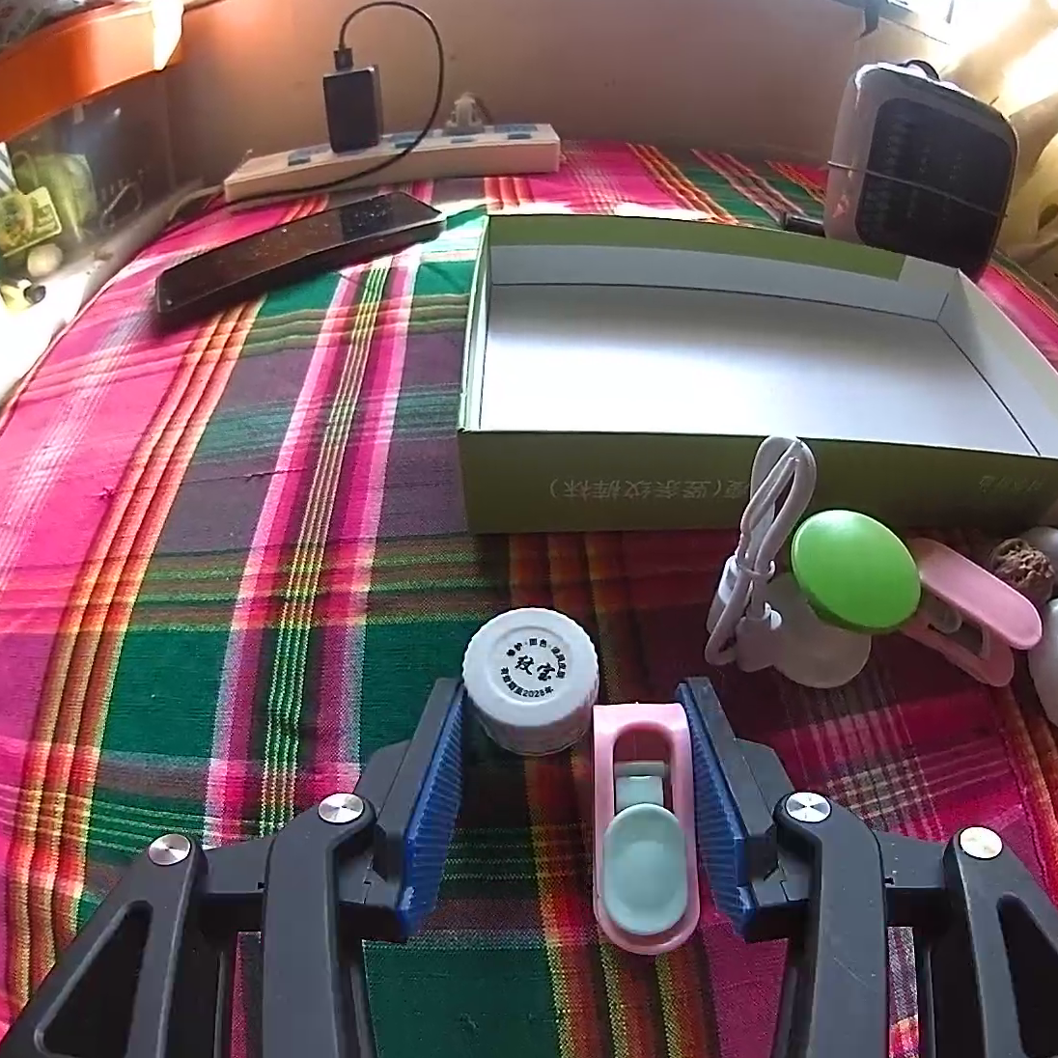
How wide should I open the fingers to get around the white-capped bottle, in m? Format: JSON Answer: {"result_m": 0.026}
Could you estimate how far the green-topped mushroom toy is from the camera, in m? Format: JSON Answer: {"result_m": 0.122}
Depth-wise, the shallow green box or the power strip: which comes first? Format: JSON Answer: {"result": "shallow green box"}
Does the dark phone or the pink clip sit farther from the camera? Format: JSON Answer: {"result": "dark phone"}
